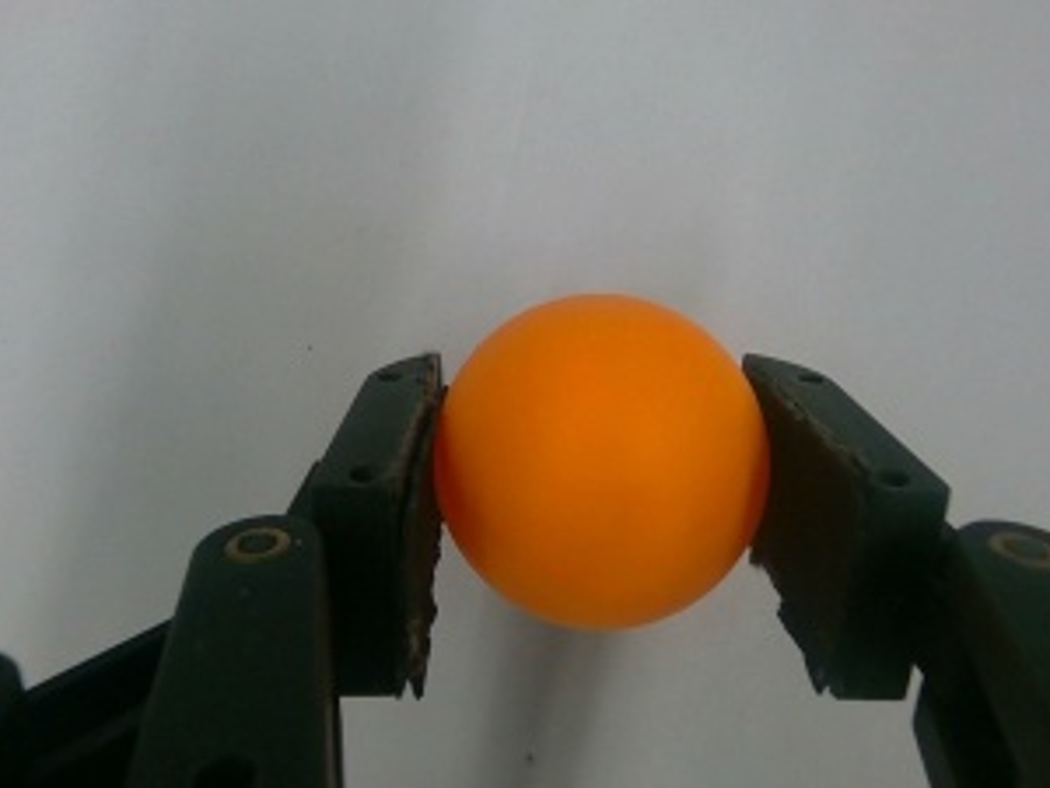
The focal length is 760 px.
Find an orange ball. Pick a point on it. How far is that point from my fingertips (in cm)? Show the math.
Where the fingertips would meet: pixel (589, 418), depth ≈ 11.4 cm
Orange ball: pixel (600, 450), depth ≈ 7.4 cm
Ahead = object depth − fingertip depth = 7.4 − 11.4 = -4.0 cm
Right of the fingertips ≈ -0.2 cm
Down from the fingertips ≈ 0.1 cm
Straight-line distance = √(ahead² + right² + down²) = √((-4.0)² + (-0.2)² + 0.1²) = 4.0 cm
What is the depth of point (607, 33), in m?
0.15
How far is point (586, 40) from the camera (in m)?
0.15
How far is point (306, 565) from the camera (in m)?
0.06
